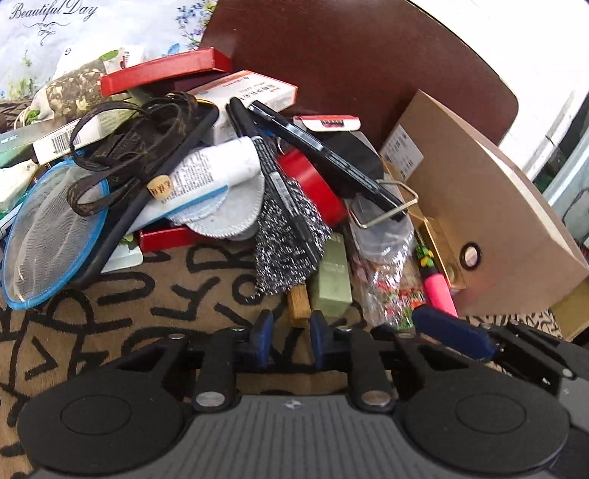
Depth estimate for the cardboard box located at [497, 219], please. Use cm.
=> Approximately 19.4 cm.
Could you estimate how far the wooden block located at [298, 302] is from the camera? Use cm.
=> Approximately 17.0 cm.
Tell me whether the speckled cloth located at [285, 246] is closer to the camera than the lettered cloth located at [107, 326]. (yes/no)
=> No.
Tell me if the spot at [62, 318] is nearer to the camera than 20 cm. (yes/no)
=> Yes.
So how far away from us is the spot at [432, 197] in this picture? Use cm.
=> Approximately 27.6 cm.
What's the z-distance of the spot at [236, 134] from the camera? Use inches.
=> Approximately 7.9 in.
